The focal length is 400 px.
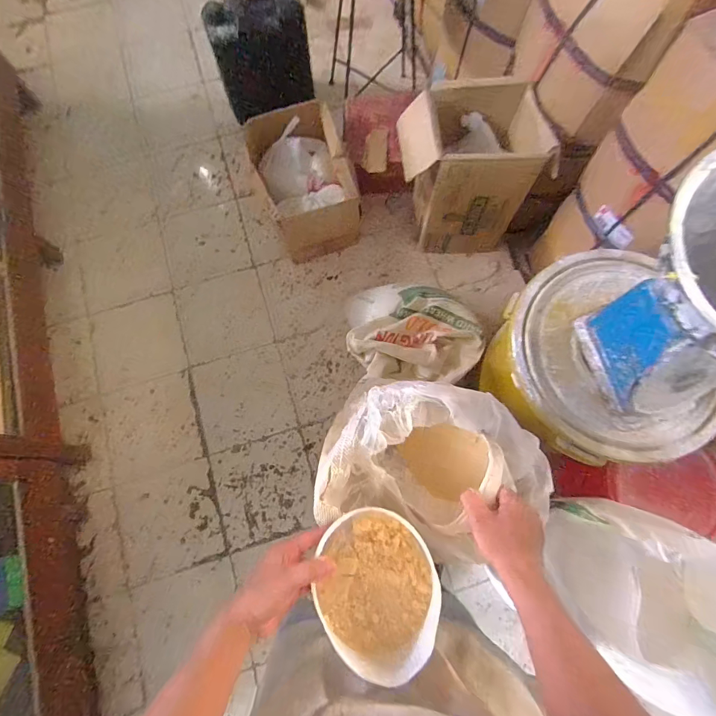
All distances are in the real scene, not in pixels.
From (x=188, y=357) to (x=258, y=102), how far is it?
0.966 m

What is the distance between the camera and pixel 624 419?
0.785 m

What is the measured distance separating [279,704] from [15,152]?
2061 millimetres

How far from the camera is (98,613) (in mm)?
1169

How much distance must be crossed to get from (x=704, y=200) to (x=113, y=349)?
63.83 inches

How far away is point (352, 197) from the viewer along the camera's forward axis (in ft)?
4.472

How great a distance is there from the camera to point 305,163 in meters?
1.409

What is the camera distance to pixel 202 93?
65.90 inches

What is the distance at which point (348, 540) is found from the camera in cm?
53.4

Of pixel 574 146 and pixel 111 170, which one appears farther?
pixel 111 170

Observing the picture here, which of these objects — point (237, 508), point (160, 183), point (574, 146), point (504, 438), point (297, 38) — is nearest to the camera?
point (504, 438)

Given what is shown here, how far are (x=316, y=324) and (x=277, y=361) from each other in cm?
18.9

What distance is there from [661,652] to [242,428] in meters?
1.171

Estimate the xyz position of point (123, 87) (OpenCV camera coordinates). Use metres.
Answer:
(-1.018, -1.175, 1.733)

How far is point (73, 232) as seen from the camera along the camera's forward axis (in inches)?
59.05

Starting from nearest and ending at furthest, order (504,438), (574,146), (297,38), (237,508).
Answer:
1. (504,438)
2. (574,146)
3. (237,508)
4. (297,38)

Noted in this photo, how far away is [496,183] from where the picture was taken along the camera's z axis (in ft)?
3.839

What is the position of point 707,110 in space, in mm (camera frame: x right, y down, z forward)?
(652, -461, 745)

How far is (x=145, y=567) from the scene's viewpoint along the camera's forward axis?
1207 millimetres

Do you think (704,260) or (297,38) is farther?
(297,38)

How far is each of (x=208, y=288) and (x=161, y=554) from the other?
0.895 metres

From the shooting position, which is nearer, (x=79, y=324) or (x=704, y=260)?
(x=704, y=260)

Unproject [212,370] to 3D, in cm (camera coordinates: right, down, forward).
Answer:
(-50.6, 4.3, 139.0)
